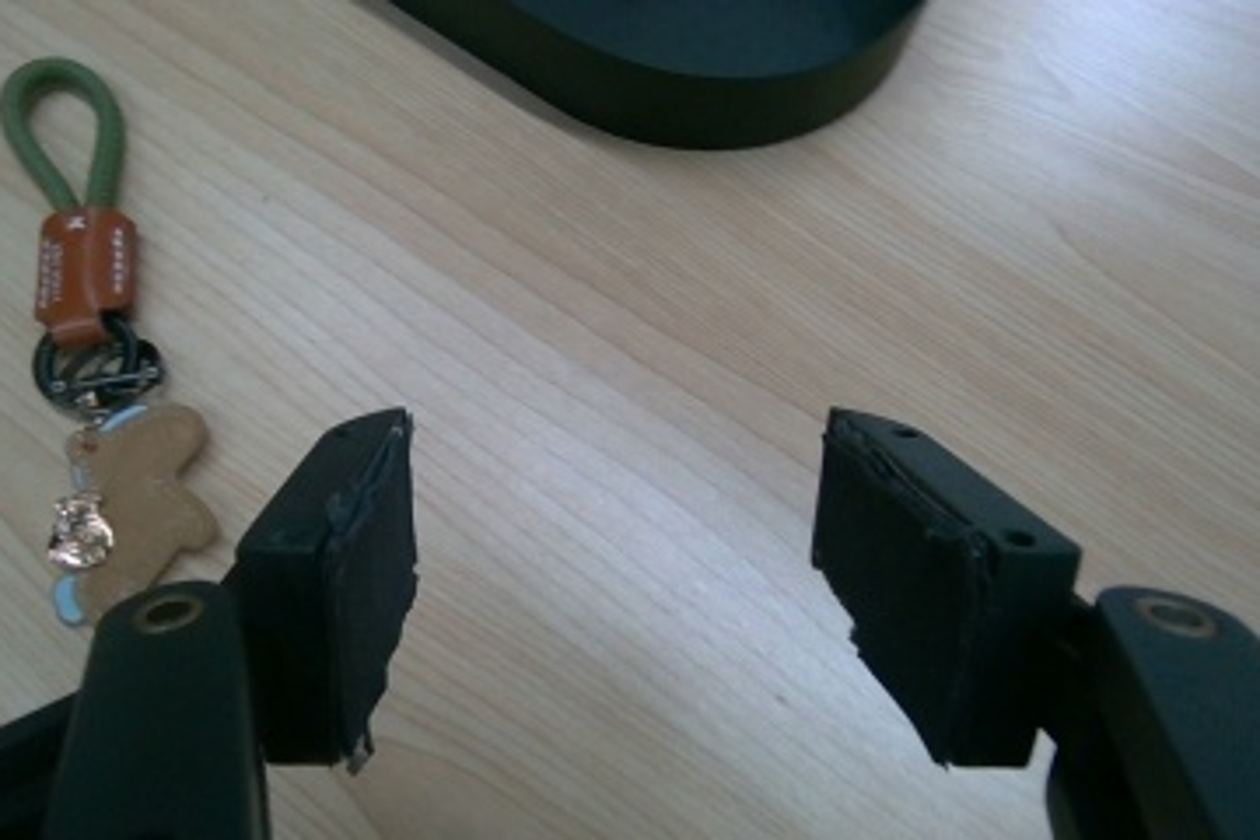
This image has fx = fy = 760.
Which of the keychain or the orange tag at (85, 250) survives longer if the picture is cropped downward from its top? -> the keychain
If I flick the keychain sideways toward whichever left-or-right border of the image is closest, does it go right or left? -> left
